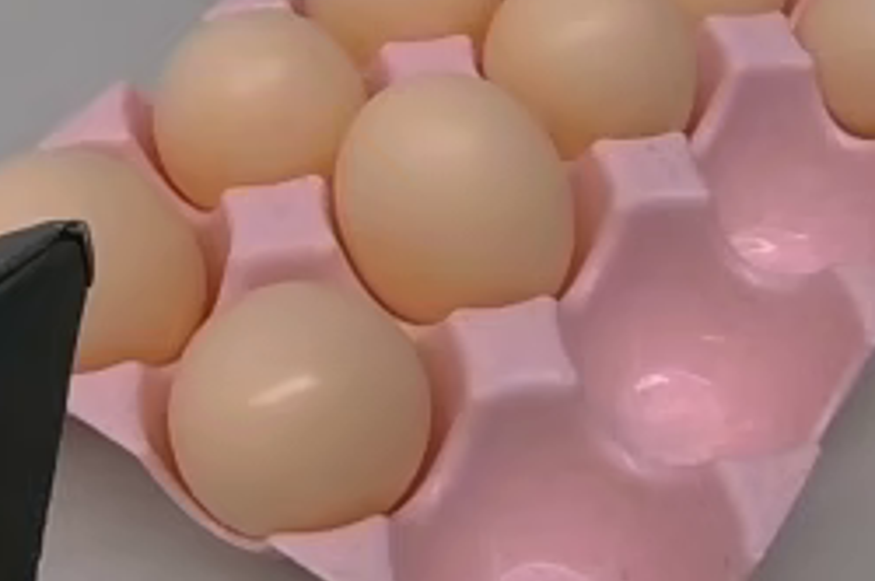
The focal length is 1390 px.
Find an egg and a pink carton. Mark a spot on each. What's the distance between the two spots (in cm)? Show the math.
Egg: at (302, 397), depth: about 18.8 cm
Pink carton: at (631, 425), depth: about 23.1 cm
Difference across the image: about 5.2 cm
Depth difference = 23.1 - 18.8 = 4.3 cm
Straight-line distance = sqrt(difference across the image^2 + depth difference^2) = sqrt(5.2^2 + 4.3^2) = 6.7 cm
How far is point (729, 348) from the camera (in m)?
0.238
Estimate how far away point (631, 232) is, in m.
0.231
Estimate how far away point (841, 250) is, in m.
0.258
